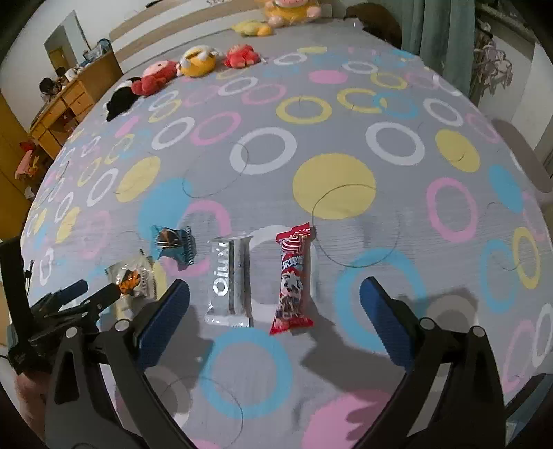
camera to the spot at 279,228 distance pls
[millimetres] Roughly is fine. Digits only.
246

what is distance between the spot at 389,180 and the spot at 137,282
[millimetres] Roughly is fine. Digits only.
360

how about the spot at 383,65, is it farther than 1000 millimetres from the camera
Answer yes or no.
no

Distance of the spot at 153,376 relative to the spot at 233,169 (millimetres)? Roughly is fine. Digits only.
307

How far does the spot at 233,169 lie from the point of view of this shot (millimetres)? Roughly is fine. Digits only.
304

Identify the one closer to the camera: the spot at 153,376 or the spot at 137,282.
spot at 153,376

